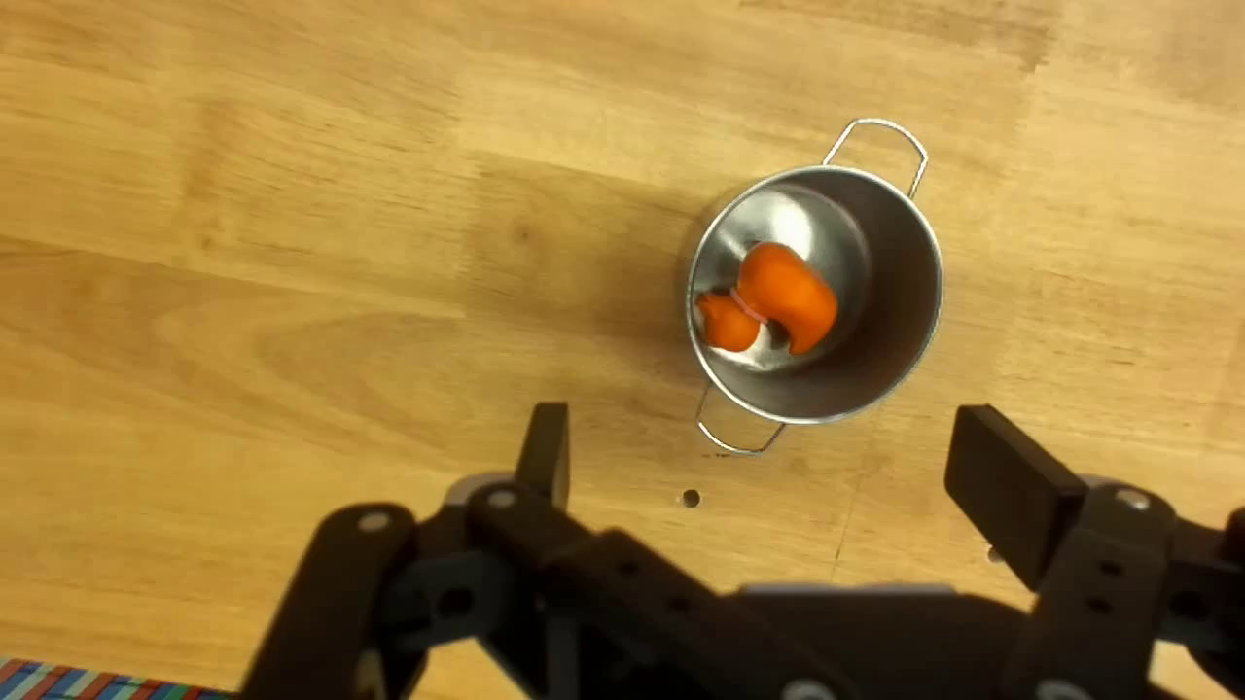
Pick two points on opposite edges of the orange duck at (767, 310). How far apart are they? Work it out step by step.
Real size ≈ 4.8 cm
Endpoints: (727, 349), (811, 270)
Size in pixels = √((811 − 727)² + (349 − 270)²) = 115 px
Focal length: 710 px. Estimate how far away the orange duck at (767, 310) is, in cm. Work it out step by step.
Distance = focal length × real size / size in pixels = 710 × 4.8 / 115 = 29.6 cm
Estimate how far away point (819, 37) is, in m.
0.30
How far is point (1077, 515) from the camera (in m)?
0.12
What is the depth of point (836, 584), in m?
0.36
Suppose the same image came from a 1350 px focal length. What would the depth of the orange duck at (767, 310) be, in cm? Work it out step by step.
Distance = focal length × real size / size in pixels = 1350 × 4.8 / 115 = 56.3 cm
